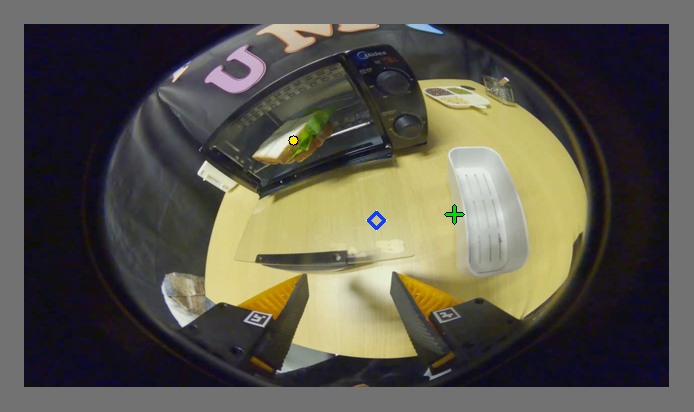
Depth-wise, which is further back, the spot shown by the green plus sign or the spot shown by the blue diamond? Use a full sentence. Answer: Of the spot shown by the green plus sign and the spot shown by the blue diamond, the more remote from the camera is the spot shown by the blue diamond.
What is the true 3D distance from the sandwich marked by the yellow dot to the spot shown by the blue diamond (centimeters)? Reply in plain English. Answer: Straight-line distance, the sandwich marked by the yellow dot to the spot shown by the blue diamond: 17.3 cm.
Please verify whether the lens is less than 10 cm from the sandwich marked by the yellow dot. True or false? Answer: false
